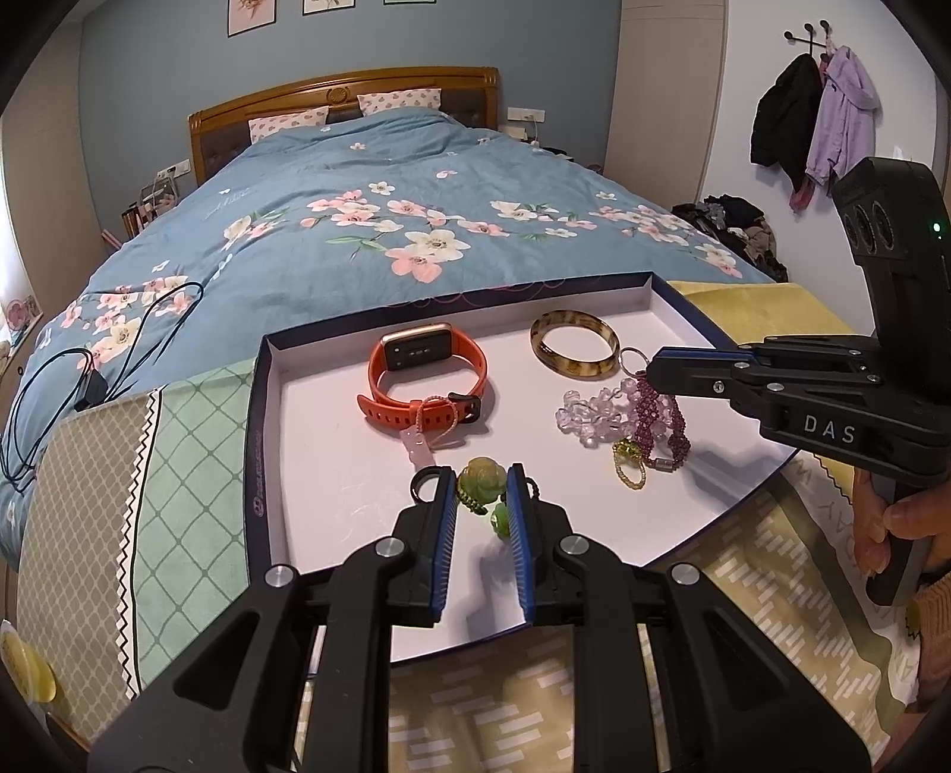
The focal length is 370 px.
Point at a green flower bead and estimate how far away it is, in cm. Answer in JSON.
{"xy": [483, 478], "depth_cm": 12.2}
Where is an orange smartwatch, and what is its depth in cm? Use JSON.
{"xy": [424, 345], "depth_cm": 21.2}
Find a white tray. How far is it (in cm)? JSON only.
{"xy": [325, 478], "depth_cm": 16.5}
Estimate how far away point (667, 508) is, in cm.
15.9
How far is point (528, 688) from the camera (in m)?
0.103
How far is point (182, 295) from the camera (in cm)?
49.8
